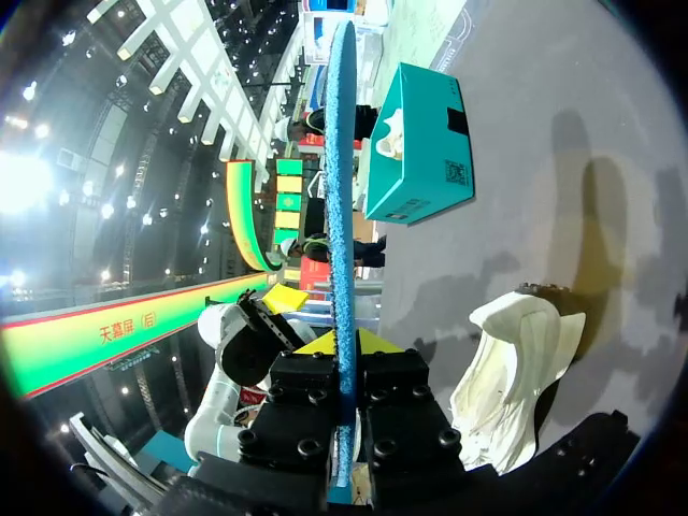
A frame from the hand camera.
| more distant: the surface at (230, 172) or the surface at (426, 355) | the surface at (230, 172) |
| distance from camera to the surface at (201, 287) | 20.0 feet |
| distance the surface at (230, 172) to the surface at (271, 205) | 6.5 feet |
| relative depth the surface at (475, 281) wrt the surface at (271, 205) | -24.9 feet |
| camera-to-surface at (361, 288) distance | 10.5 feet |
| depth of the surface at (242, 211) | 23.3 feet |
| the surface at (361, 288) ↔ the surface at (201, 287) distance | 18.7 feet |
